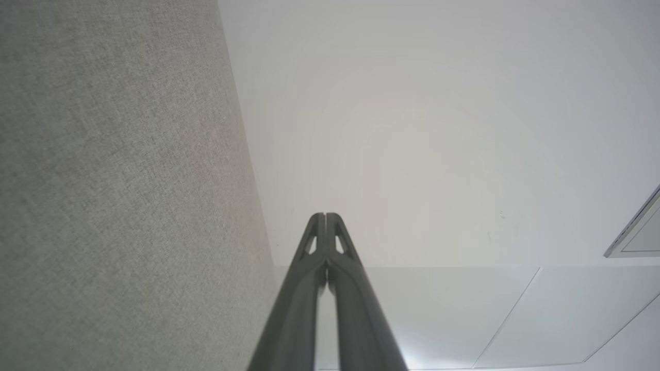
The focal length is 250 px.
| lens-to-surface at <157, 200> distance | 7 inches |
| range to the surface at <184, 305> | 8 inches |
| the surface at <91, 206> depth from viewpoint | 5 inches |
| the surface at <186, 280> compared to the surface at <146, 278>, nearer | The surface at <146, 278> |
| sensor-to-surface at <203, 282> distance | 9 inches |
